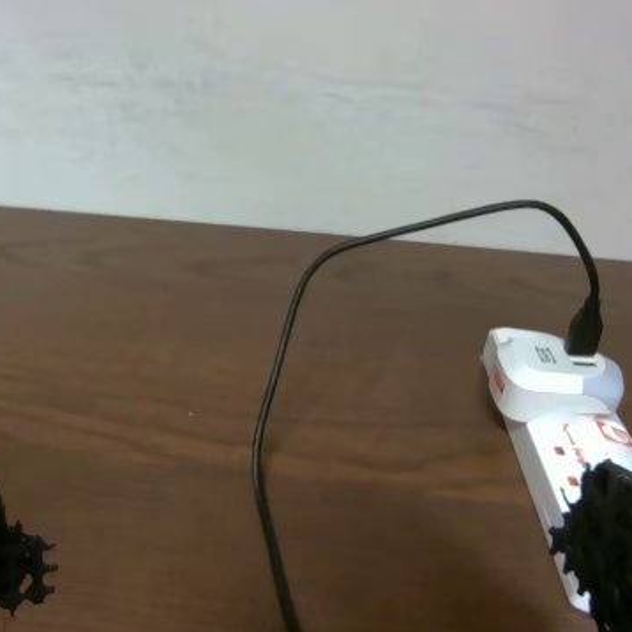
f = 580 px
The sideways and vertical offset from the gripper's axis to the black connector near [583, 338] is 17.4 centimeters right and 7.9 centimeters down.
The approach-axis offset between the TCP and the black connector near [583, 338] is 22.7 centimeters.
